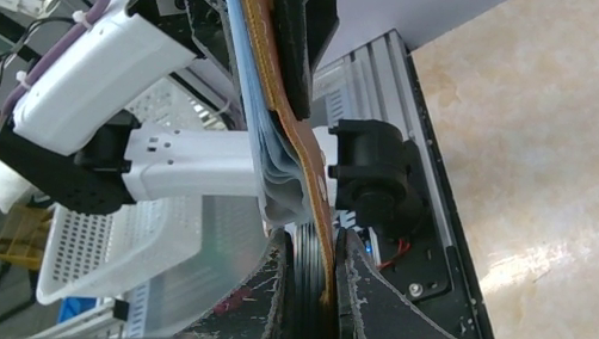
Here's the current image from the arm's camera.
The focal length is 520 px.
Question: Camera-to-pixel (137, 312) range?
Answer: Roughly 78.1 centimeters

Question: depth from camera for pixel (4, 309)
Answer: Roughly 266.7 centimeters

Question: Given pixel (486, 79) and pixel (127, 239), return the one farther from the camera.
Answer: Pixel (127, 239)

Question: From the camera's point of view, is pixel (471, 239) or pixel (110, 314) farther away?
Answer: Pixel (110, 314)

